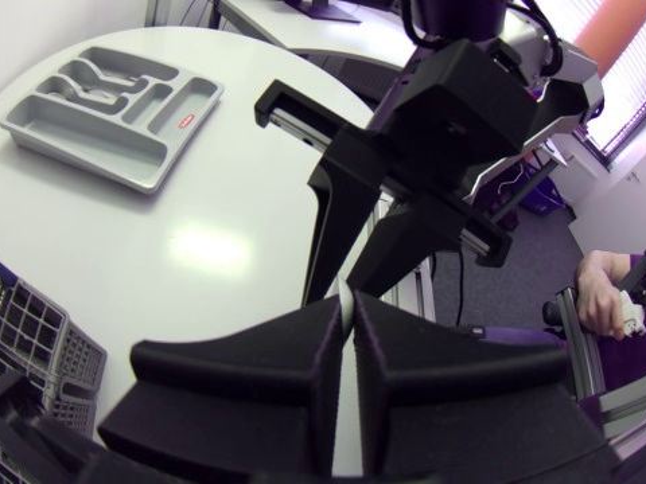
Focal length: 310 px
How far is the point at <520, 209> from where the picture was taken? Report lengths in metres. 2.217 metres.
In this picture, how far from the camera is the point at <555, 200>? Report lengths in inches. 84.2 inches.
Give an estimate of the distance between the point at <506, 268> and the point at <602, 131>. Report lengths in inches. 91.3 inches.
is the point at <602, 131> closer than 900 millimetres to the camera No.
